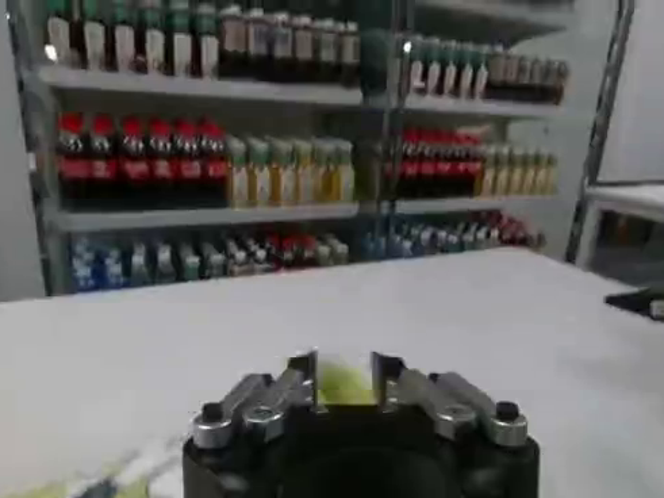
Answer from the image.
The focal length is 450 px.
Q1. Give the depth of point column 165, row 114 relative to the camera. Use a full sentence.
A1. The camera is separated from point column 165, row 114 by 148.5 centimeters.

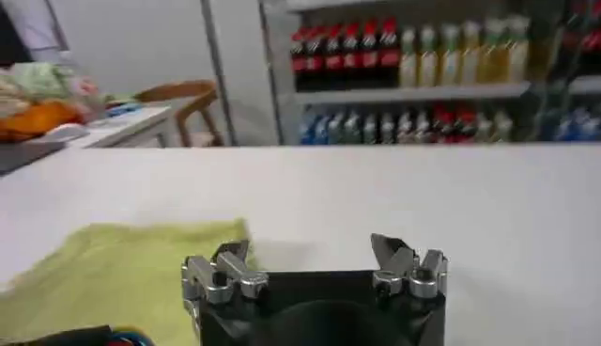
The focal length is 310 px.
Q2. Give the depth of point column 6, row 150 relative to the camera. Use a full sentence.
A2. The camera is separated from point column 6, row 150 by 82.8 centimeters.

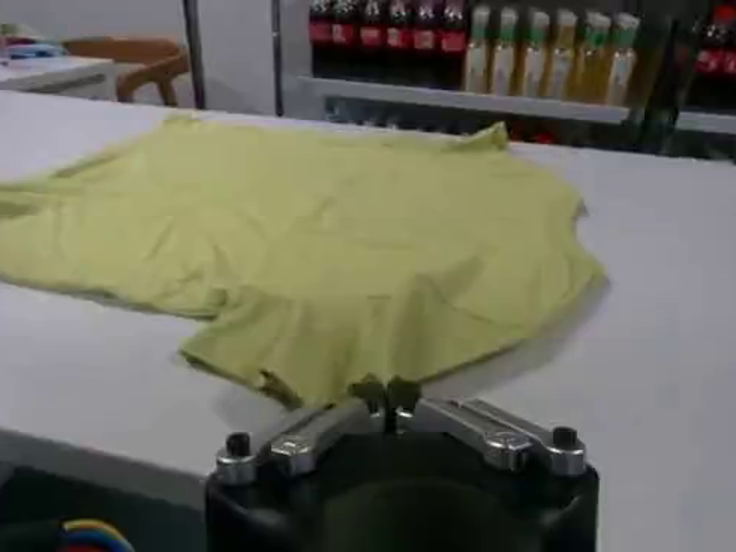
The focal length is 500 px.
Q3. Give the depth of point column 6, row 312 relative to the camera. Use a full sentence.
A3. The camera is separated from point column 6, row 312 by 30.2 centimeters.

